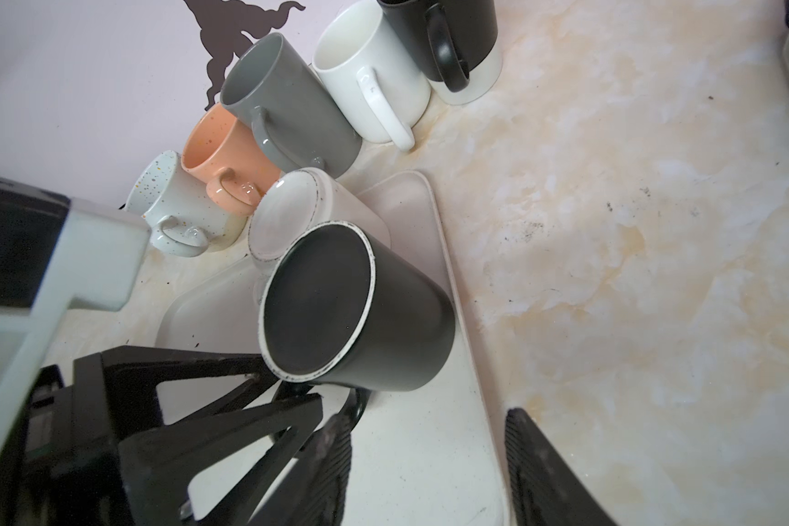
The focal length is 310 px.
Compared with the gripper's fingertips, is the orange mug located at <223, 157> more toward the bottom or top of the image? Top.
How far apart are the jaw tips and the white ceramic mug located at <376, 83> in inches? About 9.6 inches.
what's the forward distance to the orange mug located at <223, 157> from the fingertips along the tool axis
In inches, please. About 9.6 inches.
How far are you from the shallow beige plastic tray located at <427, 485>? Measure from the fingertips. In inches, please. About 5.1 inches.
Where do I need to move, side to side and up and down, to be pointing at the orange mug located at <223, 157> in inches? Left 7.6 inches, up 1.2 inches.
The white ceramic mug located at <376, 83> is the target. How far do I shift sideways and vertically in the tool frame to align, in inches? Left 1.5 inches, up 3.5 inches.
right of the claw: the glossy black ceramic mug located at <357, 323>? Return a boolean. False
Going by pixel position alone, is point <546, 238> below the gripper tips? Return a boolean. False.
